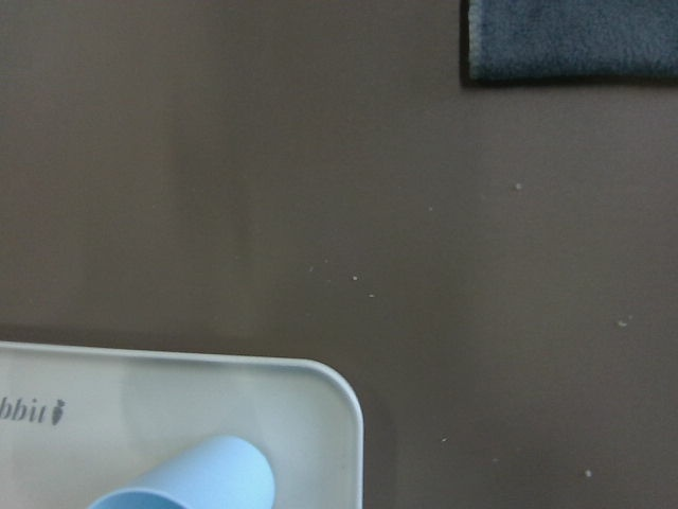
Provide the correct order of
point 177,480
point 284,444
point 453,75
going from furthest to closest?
point 284,444 > point 453,75 > point 177,480

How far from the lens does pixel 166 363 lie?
29.0 centimetres

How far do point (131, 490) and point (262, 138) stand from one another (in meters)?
0.186

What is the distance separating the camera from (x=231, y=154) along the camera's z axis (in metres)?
0.280

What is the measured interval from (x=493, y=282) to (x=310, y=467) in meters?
0.143

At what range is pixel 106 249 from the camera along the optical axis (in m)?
0.298

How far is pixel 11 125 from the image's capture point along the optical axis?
0.308 metres

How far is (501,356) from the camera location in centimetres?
25.4

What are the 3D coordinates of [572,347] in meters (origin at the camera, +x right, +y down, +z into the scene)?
(0.117, 0.048, 0.247)

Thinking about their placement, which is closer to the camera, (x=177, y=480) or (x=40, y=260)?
(x=177, y=480)

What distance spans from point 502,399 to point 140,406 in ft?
0.685

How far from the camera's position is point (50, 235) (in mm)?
305

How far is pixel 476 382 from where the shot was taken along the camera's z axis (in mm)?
257

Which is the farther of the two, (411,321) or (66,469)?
(66,469)

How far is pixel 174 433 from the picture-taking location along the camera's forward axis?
0.952 ft

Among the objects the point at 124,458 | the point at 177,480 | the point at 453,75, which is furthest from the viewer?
the point at 124,458

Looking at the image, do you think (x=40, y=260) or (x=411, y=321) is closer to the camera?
(x=411, y=321)

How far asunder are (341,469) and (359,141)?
0.180m

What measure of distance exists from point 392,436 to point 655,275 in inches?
6.14

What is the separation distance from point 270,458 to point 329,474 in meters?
0.035

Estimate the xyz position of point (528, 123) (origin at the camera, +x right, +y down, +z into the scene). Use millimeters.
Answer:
(95, -65, 247)

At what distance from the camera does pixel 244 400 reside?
0.921ft

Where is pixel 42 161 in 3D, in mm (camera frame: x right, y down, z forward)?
(-185, -57, 304)
